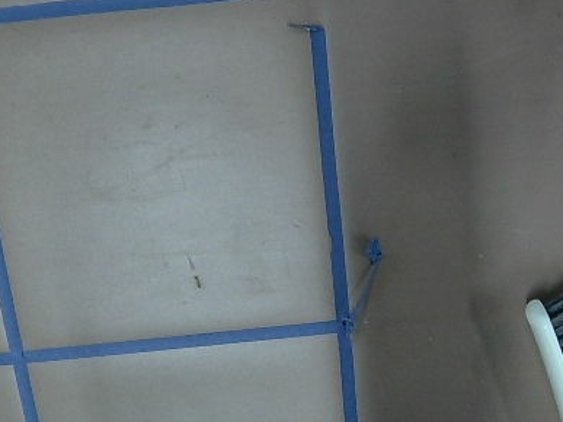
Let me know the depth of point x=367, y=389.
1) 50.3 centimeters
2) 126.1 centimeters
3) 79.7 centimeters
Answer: 1
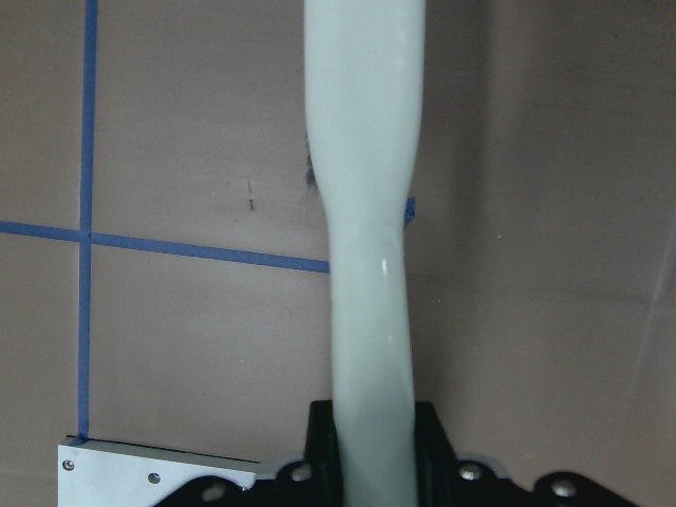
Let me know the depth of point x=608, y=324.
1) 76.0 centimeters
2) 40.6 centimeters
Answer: 2
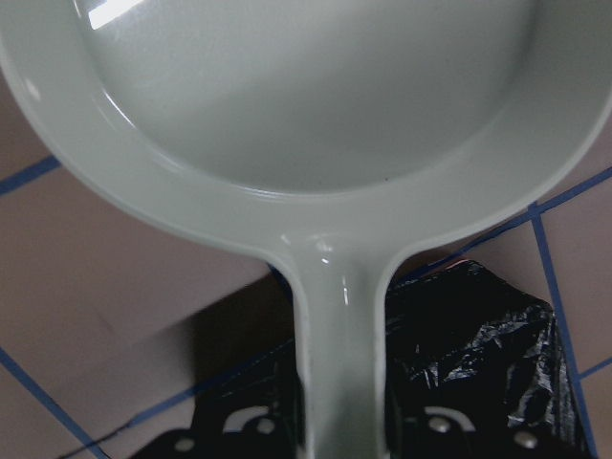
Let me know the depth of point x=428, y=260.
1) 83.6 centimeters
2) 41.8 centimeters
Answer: 2
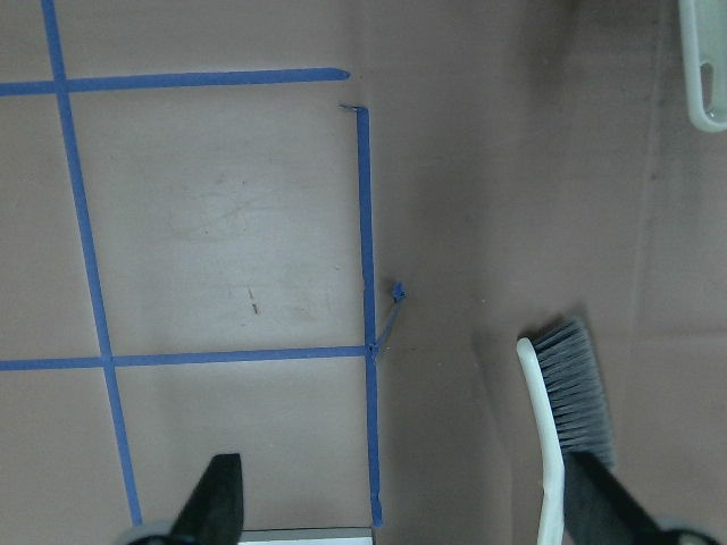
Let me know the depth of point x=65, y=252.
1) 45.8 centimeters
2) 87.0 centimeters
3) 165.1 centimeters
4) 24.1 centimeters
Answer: 1
